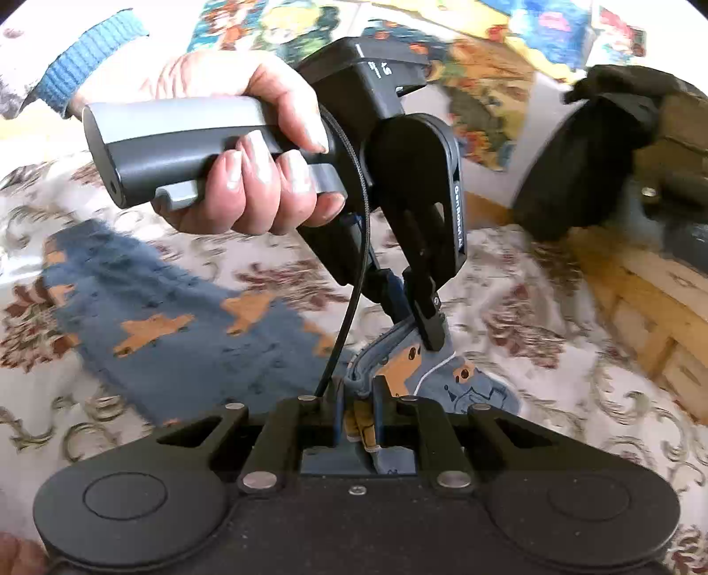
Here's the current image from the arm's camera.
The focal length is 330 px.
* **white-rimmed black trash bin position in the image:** can't see any white-rimmed black trash bin
* **pixel of the small blue pants:** (x=177, y=336)
